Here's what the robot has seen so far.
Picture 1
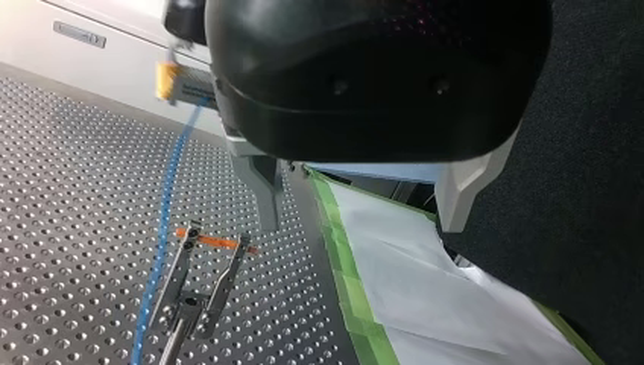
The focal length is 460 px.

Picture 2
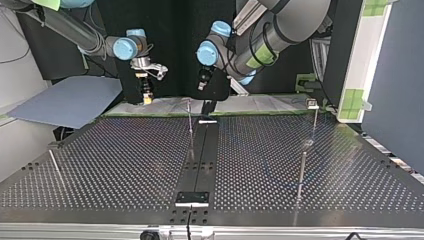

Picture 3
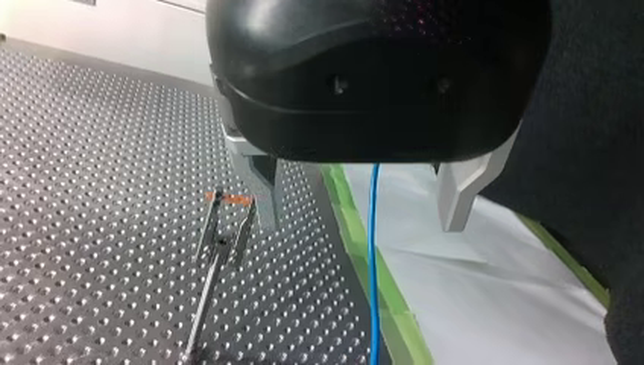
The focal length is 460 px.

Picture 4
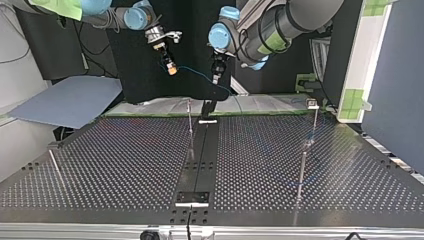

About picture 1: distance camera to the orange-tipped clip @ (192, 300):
24.0 cm.
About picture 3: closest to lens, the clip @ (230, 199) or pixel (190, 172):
The clip @ (230, 199).
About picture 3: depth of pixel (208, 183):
61.2 cm.
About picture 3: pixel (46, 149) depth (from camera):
55.5 cm.
